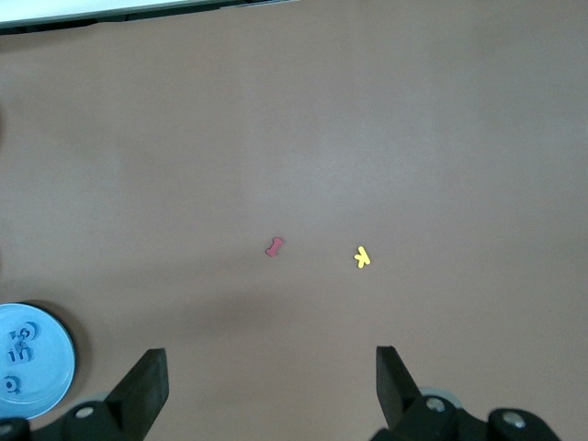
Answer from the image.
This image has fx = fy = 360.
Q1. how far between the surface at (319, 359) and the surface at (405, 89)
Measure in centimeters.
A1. ~49.0 centimeters

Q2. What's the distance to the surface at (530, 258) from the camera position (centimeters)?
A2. ~62.0 centimeters

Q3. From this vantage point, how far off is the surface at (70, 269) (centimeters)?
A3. ~60.7 centimeters

